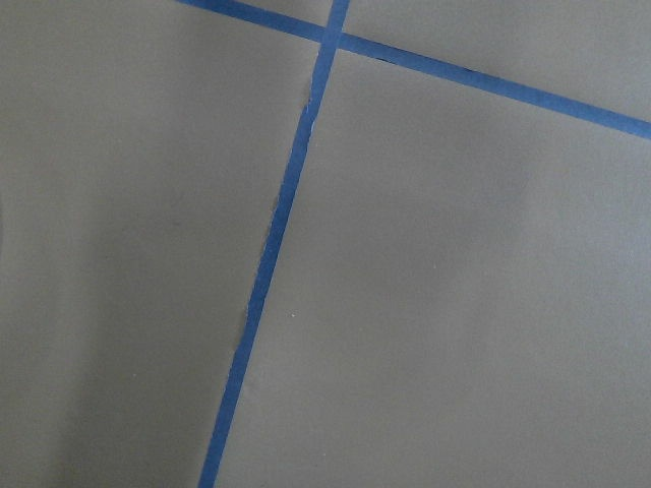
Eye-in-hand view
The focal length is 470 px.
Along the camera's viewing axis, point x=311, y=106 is 11.5in out.
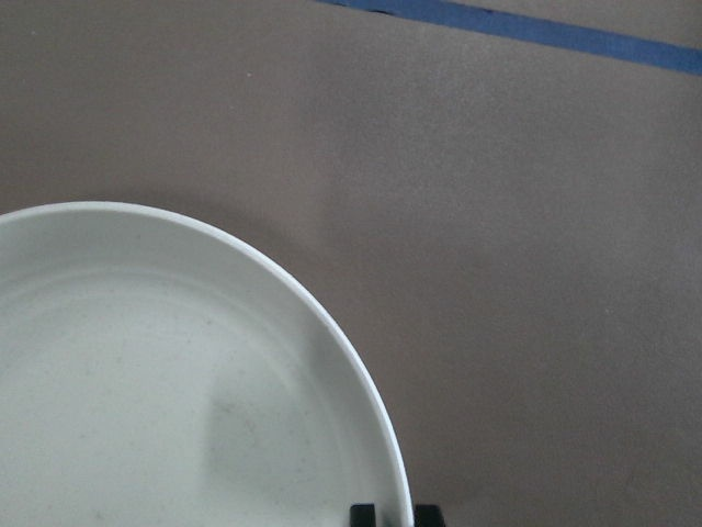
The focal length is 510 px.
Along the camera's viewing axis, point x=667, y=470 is 6.5in out.
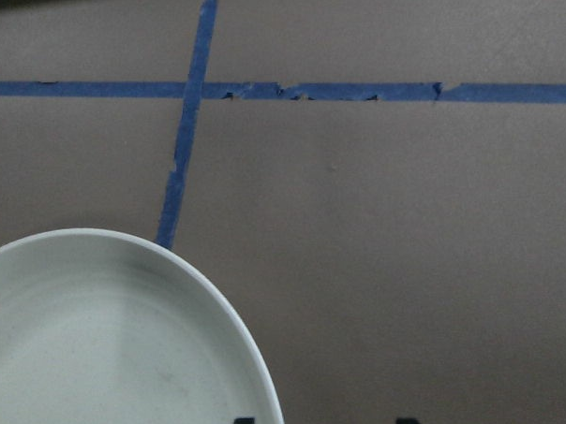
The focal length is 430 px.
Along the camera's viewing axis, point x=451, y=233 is 7.5in out.
